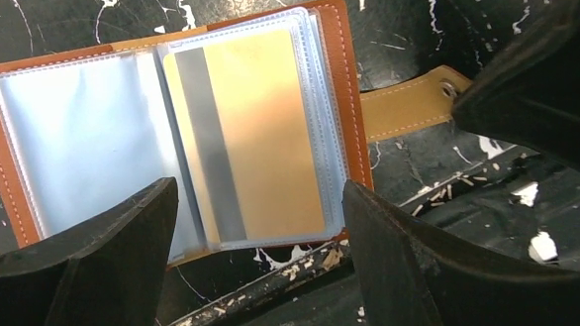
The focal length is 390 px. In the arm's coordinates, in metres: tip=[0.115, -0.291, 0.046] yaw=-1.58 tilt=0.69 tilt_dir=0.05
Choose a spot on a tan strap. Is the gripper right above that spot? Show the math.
Tan strap: pixel (417, 104)
Spot straight below the gripper: (261, 179)
Gap right in the image ~ 0.065 m
Gap up in the image ~ 0.033 m
Image right, in the arm's axes = (cos(yaw), sin(yaw)) = (cos(-1.58), sin(-1.58)) = (-0.009, -1.000)
Image up, in the arm's axes = (-sin(yaw), cos(yaw)) = (1.000, -0.009)
Move = gap right * image right + gap up * image up = 0.065 * (-0.009, -1.000) + 0.033 * (1.000, -0.009) = (0.032, -0.065) m
Goal = tip + move = (0.115, -0.291) + (0.032, -0.065) = (0.147, -0.356) m
Distance to move = sqrt(0.032**2 + (-0.065)**2) = 0.072 m
Lined up (within 0.02 m)? 0.072 >= 0.02, so no
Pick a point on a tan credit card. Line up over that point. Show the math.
Tan credit card: pixel (235, 87)
Spot straight below the gripper: (261, 179)
Gap right in the image ~ -0.011 m
Gap up in the image ~ 0.039 m
Image right, in the arm's axes = (cos(yaw), sin(yaw)) = (cos(-1.58), sin(-1.58)) = (-0.009, -1.000)
Image up, in the arm's axes = (-sin(yaw), cos(yaw)) = (1.000, -0.009)
Move = gap right * image right + gap up * image up = -0.011 * (-0.009, -1.000) + 0.039 * (1.000, -0.009) = (0.039, 0.011) m
Goal = tip + move = (0.115, -0.291) + (0.039, 0.011) = (0.154, -0.280) m
Distance to move = sqrt(0.039**2 + 0.011**2) = 0.041 m
Lined up before the move (within 0.02 m)? 0.041 >= 0.02, so no
